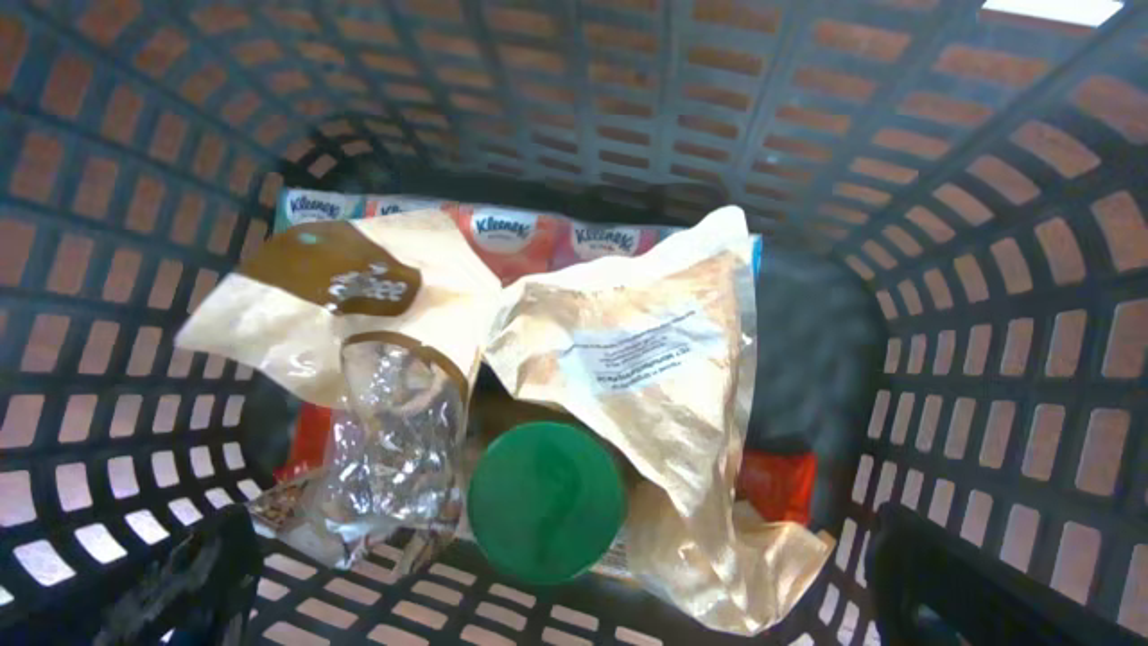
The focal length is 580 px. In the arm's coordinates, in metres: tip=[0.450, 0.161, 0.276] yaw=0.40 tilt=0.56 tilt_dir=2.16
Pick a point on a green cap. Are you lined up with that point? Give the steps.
Green cap: at (547, 494)
Going straight down, the gripper lands at: (611, 449)
Gap right in the image ≈ -0.027 m
Gap up in the image ≈ -0.019 m
Image right, in the arm's axes = (cos(yaw), sin(yaw)) = (cos(0.40), sin(0.40)) = (0.921, 0.389)
Image up, in the arm's axes = (-sin(yaw), cos(yaw)) = (-0.389, 0.921)
Move = gap right · image right + gap up · image up = -0.027 · (0.921, 0.389) + (-0.019) · (-0.389, 0.921) = (-0.017, -0.028) m
New position = tip + move = (0.450, 0.161) + (-0.017, -0.028) = (0.433, 0.133) m
Distance to move = √((-0.017)² + (-0.028)²) = 0.033 m
Lined up (within 0.02 m)? 0.033 ≥ 0.02, so no
